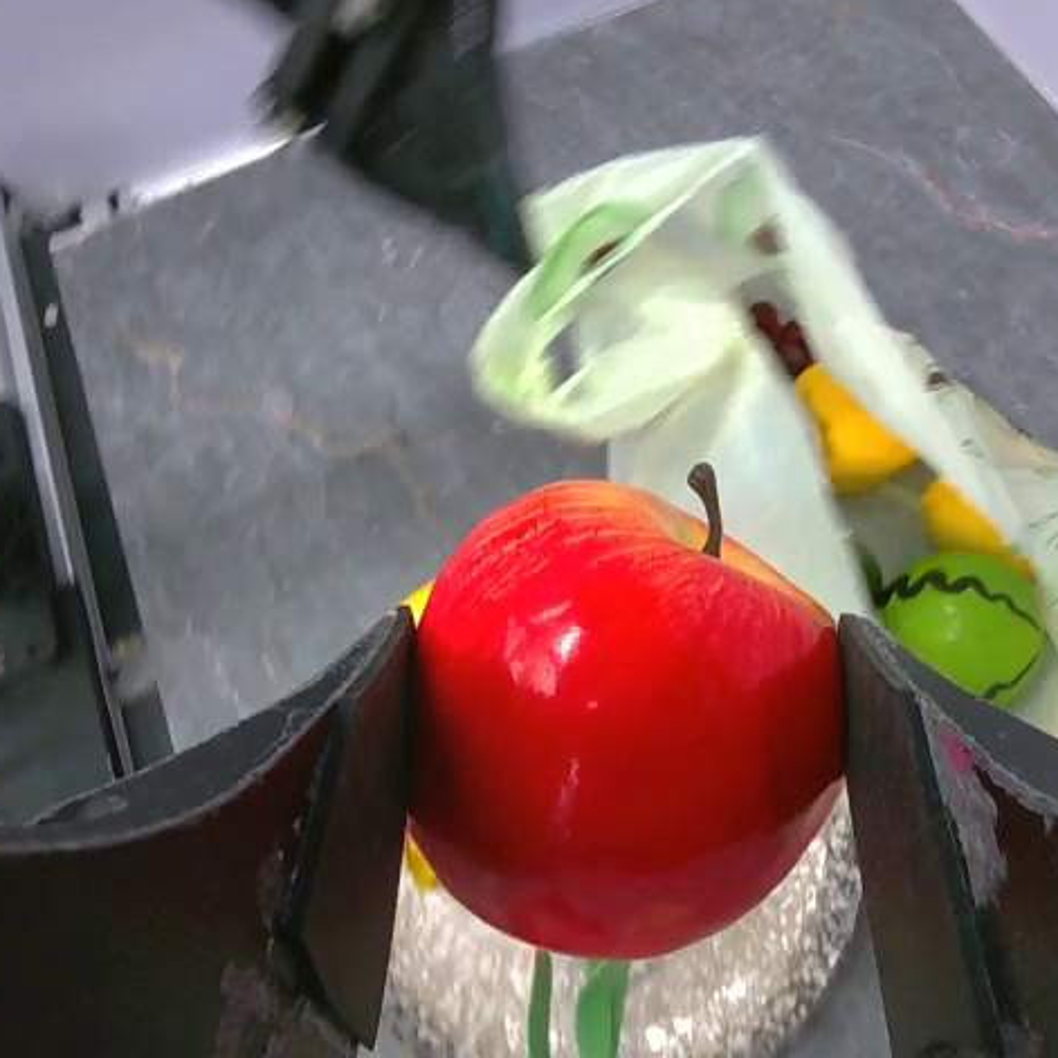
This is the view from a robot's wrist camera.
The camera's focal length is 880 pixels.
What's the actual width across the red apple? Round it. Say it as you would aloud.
six centimetres
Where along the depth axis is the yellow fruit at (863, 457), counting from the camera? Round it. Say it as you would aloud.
forty-seven centimetres
